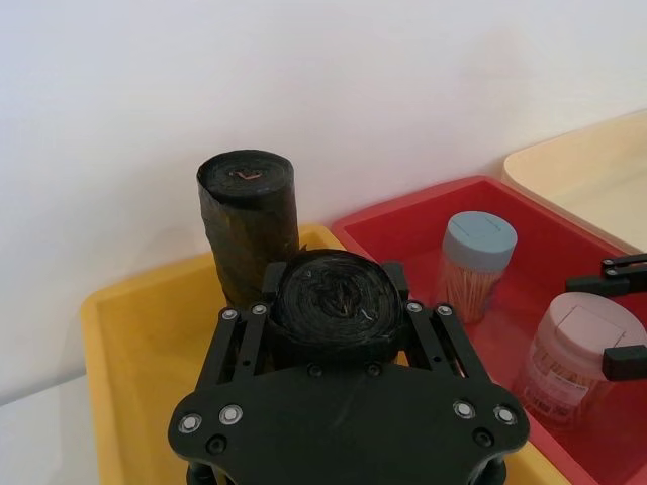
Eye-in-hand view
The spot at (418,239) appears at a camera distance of 38 cm.
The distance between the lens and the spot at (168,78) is 23 cm.
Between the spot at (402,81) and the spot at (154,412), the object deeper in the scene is the spot at (402,81).
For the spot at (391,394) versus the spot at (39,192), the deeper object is the spot at (39,192).
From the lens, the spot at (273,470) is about 9 cm away.
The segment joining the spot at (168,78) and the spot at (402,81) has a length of 17 cm.
